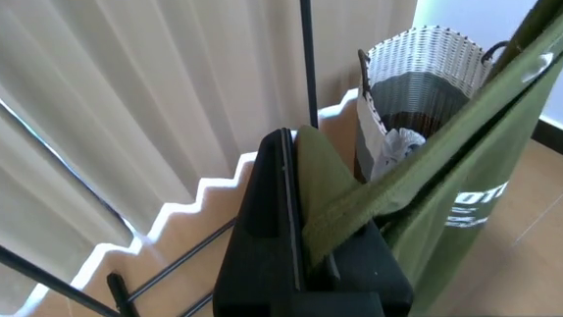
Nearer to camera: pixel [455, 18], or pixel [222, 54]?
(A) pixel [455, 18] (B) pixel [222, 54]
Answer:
(B) pixel [222, 54]
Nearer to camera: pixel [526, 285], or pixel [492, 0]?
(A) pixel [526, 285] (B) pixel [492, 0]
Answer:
(A) pixel [526, 285]
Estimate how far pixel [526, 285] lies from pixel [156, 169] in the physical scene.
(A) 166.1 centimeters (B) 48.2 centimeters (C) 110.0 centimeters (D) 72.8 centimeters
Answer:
(C) 110.0 centimeters
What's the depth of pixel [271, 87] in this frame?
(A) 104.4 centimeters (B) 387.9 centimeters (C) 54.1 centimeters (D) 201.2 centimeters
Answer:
(A) 104.4 centimeters
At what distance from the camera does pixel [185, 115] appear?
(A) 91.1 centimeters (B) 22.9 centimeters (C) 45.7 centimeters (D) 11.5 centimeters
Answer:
(A) 91.1 centimeters
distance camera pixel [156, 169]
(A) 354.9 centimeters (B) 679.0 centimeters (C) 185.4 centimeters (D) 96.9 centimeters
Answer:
(D) 96.9 centimeters
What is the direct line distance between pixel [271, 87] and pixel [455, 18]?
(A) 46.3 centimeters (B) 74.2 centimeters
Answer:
(B) 74.2 centimeters
